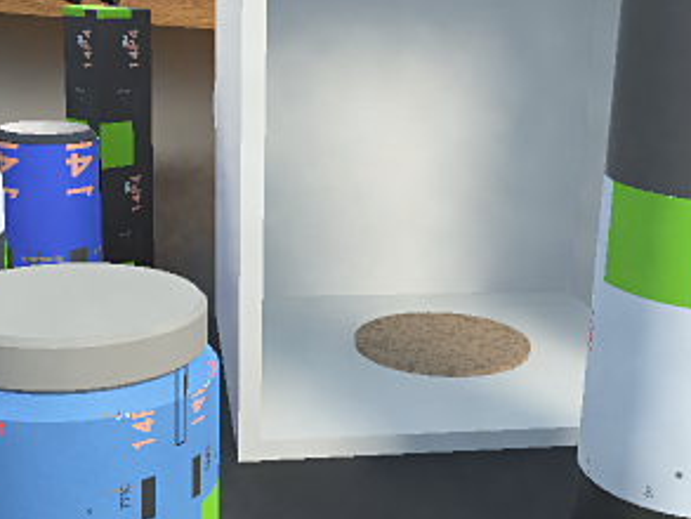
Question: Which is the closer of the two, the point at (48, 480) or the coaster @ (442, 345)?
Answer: Closer: the point at (48, 480)

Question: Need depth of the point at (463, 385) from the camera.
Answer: That's 0.59 meters.

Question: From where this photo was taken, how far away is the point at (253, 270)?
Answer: Its depth is about 0.50 meters.

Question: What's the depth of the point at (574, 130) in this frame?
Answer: Roughly 0.74 meters.

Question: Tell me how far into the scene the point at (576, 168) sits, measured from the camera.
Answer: I'd say 0.75 meters.

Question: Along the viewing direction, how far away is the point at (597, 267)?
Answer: Roughly 0.41 meters from the viewpoint.

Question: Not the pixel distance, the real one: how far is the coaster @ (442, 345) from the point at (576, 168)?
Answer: About 0.18 meters, straight-line.

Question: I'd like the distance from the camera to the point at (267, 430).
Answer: About 0.53 meters.

